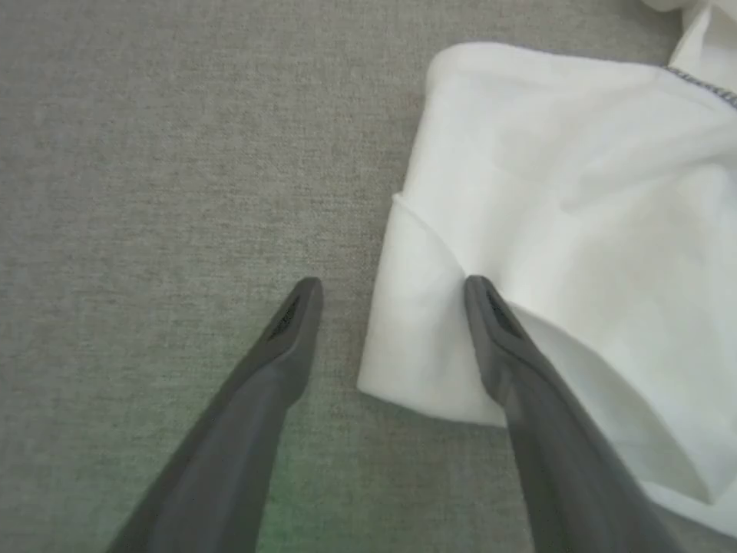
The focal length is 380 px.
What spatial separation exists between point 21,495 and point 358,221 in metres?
0.11

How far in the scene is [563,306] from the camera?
0.11 meters

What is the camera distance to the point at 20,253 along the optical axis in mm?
108

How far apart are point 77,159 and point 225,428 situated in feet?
0.35

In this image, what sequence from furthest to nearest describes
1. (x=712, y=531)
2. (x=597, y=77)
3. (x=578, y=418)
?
1. (x=597, y=77)
2. (x=712, y=531)
3. (x=578, y=418)

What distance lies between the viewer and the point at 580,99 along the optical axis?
11.9cm

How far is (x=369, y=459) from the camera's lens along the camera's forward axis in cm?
9.6

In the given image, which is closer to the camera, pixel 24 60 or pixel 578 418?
pixel 578 418

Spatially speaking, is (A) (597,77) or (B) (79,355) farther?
(A) (597,77)

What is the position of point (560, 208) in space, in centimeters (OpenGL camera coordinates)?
(5.9, 2.1, -11.2)

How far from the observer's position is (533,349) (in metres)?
0.08

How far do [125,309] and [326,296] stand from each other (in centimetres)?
5.5

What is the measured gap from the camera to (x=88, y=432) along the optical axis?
0.10 metres

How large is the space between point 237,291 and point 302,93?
7.3cm

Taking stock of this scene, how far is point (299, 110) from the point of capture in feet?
0.41

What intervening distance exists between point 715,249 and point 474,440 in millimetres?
92

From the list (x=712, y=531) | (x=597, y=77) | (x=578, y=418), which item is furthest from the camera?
(x=597, y=77)

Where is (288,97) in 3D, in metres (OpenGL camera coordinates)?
(-0.028, 0.062, -0.128)

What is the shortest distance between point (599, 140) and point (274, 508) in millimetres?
140

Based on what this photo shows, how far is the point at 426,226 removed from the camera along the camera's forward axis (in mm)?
109

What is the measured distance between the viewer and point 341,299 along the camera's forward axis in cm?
10.6

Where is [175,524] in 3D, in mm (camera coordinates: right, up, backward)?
(-26, -34, -52)
